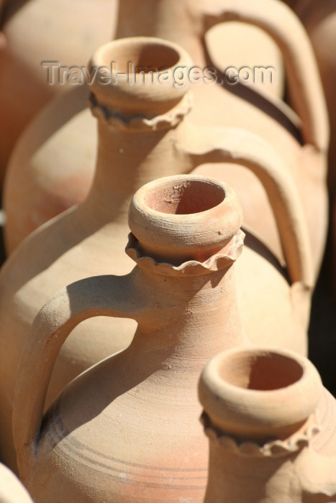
line length the small clay jug near x=151, y=374 to the wavy decorative rim near x=266, y=446: 17.5 cm
line length pixel x=268, y=381 to the jug lip near x=259, y=392: 5.7 cm
line length the curved handle near x=52, y=341 to the jug neck near x=134, y=121: 21.7 cm
line length pixel x=147, y=221 to pixel x=60, y=266: 23.2 cm
distant one of the jug lip near x=259, y=392, the small clay jug near x=151, y=374: the small clay jug
the jug neck near x=134, y=121 distance to camera: 106.9 cm
